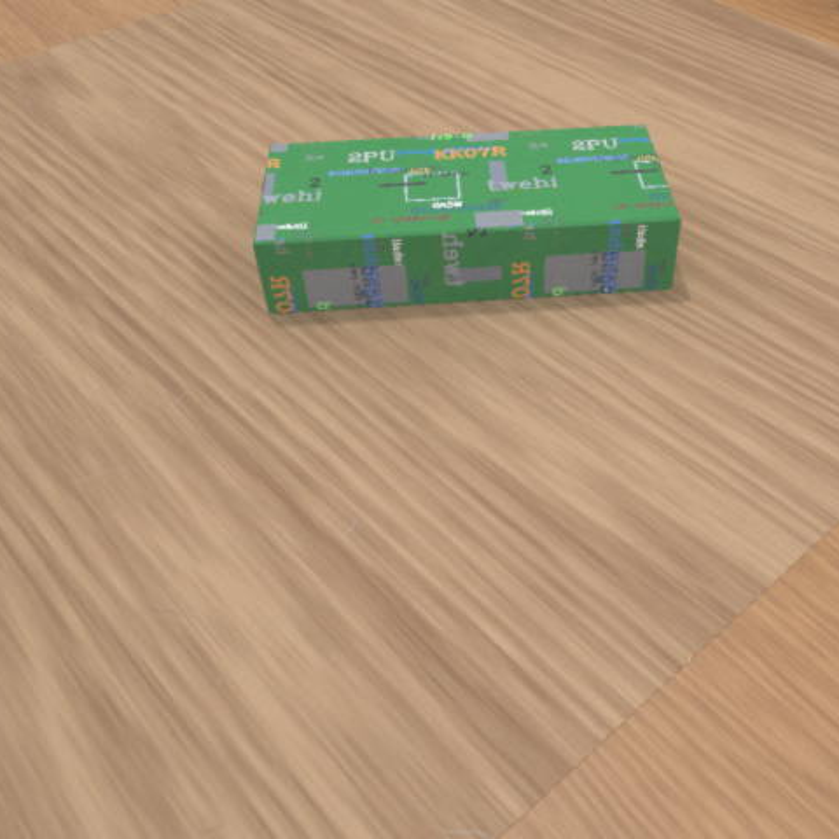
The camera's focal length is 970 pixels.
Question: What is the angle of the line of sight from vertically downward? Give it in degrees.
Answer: 45

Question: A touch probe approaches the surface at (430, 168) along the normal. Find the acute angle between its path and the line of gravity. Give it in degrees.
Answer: 0

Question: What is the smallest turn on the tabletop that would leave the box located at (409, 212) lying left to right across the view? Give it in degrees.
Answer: 1

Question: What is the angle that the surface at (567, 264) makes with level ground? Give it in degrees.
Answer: 90

